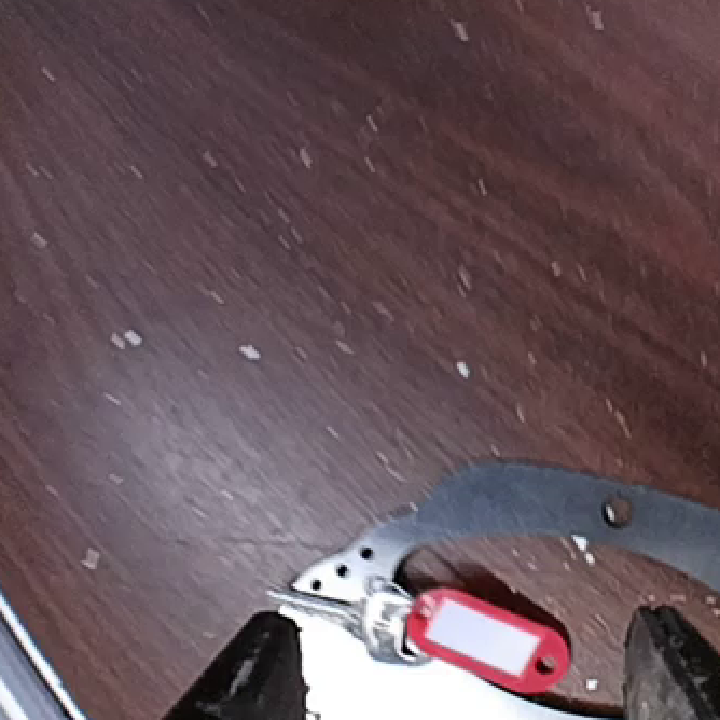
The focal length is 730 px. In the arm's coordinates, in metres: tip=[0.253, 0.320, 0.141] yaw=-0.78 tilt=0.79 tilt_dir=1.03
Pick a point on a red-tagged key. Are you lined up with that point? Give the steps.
Red-tagged key: at (458, 628)
Where the gripper would land if it went straight down: (555, 577)
Error right in the picture: about -0.027 m
Error up in the picture: about -0.014 m
Picture right, in the arm's axes = (cos(yaw), sin(yaw)) = (cos(-0.78), sin(-0.78)) = (0.711, -0.703)
Picture up, in the arm's axes = (-sin(yaw), cos(yaw)) = (0.703, 0.711)
Move = error right * picture right + error up * picture up = -0.027 * (0.711, -0.703) + (-0.014) * (0.703, 0.711) = (-0.029, 0.009) m
Goal = tip + move = (0.253, 0.320) + (-0.029, 0.009) = (0.224, 0.329) m
Length of the move = sqrt((-0.029)^2 + 0.009^2) = 0.030 m
Lined up (within 0.02 m)? 0.030 >= 0.02, so no
